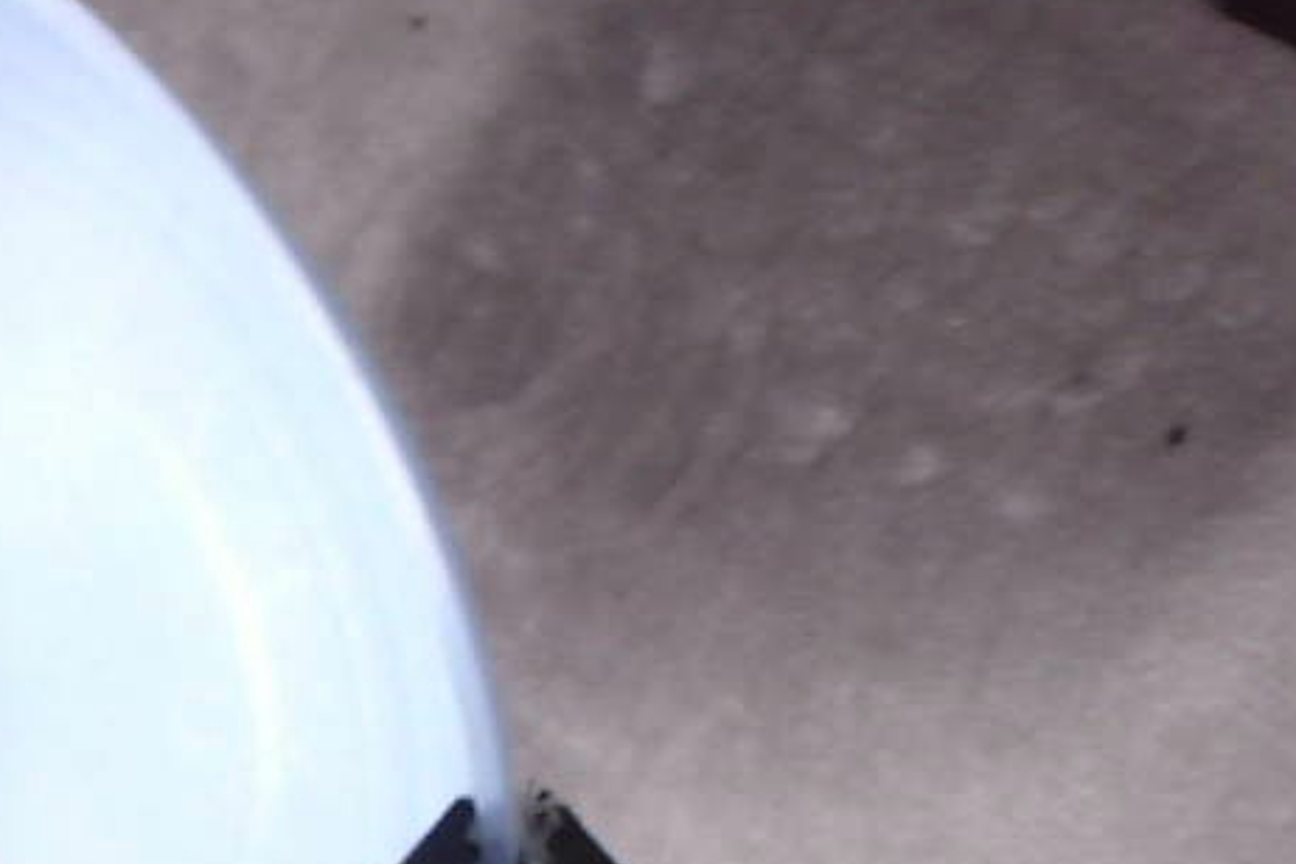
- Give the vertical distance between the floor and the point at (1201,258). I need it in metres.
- 0.000 m
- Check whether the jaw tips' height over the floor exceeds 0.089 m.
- Yes
